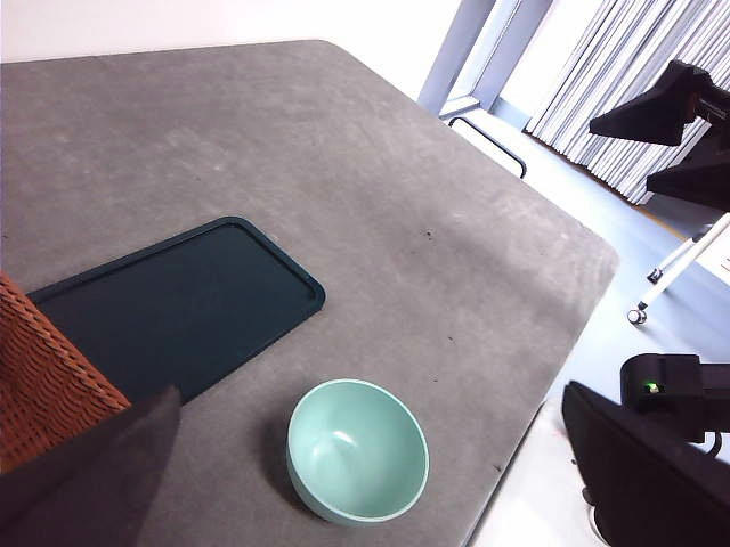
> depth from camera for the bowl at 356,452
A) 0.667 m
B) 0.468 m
B
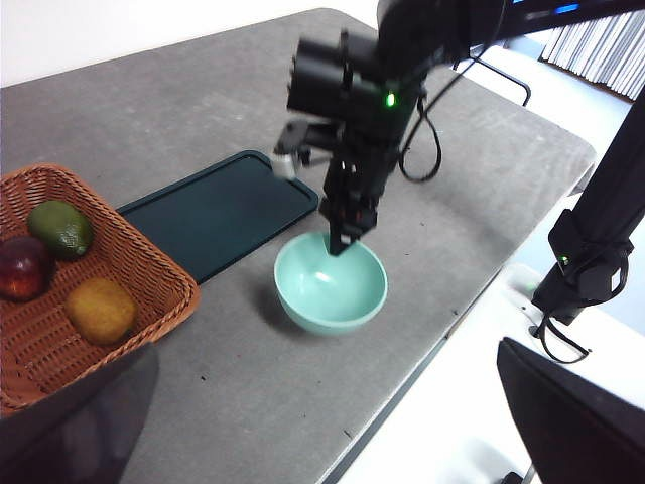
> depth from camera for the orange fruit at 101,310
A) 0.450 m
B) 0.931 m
A
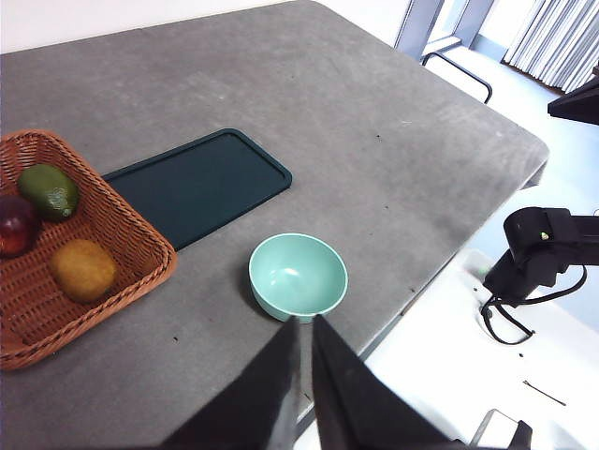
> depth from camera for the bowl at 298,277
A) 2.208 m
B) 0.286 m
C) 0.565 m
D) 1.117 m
C
